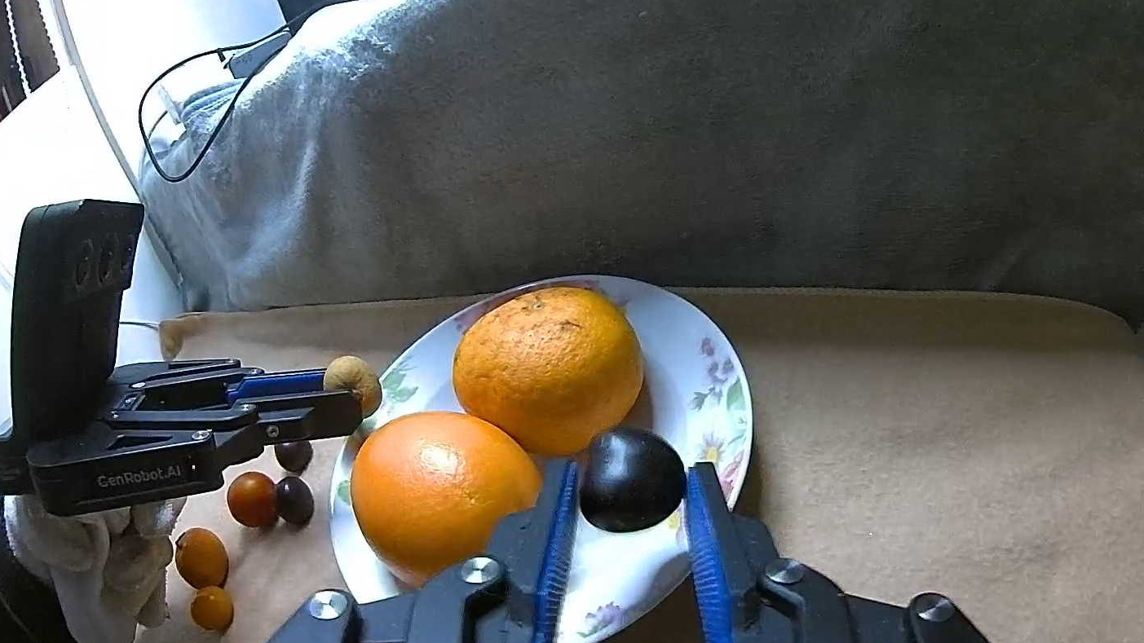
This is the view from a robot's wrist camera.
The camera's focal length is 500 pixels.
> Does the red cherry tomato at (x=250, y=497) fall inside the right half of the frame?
no
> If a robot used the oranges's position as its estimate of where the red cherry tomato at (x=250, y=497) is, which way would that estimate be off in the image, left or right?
right
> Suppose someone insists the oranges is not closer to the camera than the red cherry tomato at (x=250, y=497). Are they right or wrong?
wrong
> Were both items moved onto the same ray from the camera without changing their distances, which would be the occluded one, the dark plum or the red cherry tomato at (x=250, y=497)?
the red cherry tomato
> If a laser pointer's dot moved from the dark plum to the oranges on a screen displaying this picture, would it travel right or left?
left
